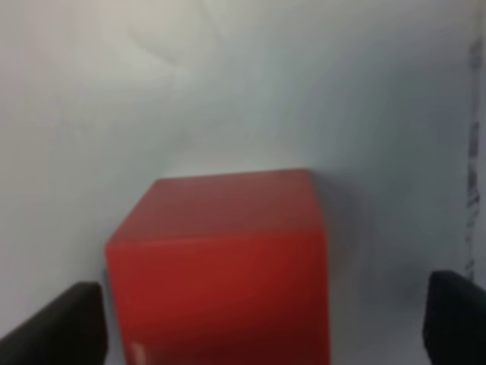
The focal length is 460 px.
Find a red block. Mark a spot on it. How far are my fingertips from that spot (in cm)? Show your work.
Where the fingertips would meet: at (259, 302), depth ≈ 12.0 cm
Red block: at (216, 258), depth ≈ 8.6 cm
Ahead = object depth − fingertip depth = 8.6 − 12.0 = -3.4 cm
Right of the fingertips ≈ -0.9 cm
Down from the fingertips ≈ -1.7 cm
Distance = √(ahead² + right² + down²) = √((-3.4)² + (-0.9)² + (-1.7)²) = 3.9 cm
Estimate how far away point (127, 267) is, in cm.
8.7
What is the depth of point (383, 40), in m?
0.11
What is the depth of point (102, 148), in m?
0.12
